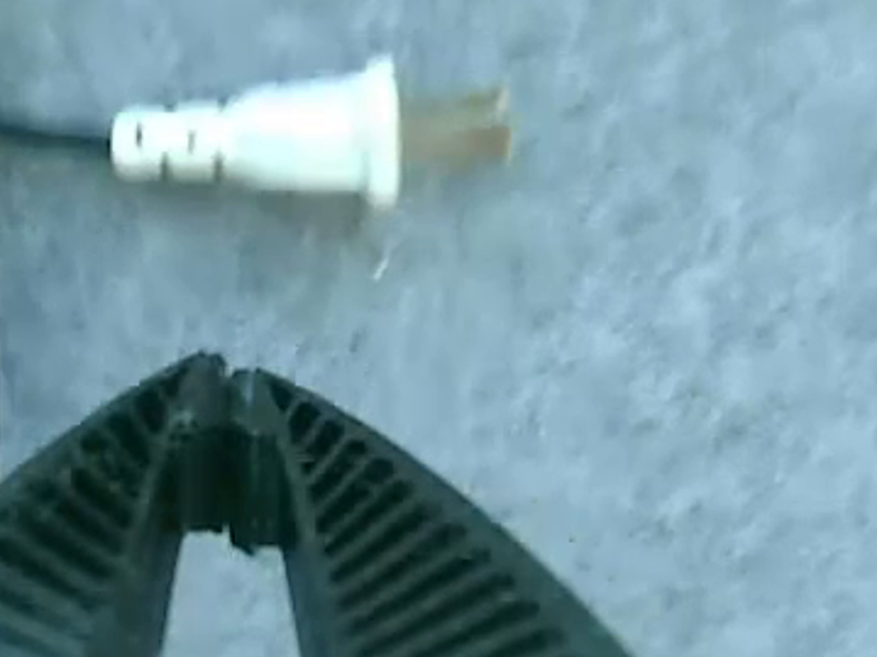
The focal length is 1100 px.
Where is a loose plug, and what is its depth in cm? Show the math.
Position in the image: (296, 135)
Endpoints: (137, 182), (505, 108)
Span in pixels = √((505 − 137)² + (182 − 108)²) = 375 px
Actual span ≈ 5.5 cm
Depth = focal length × actual span / span in pixels = 1100 × 5.5 / 375 = 16.1 cm
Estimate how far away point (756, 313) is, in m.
0.172
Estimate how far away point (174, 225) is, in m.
0.164
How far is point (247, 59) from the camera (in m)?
0.164
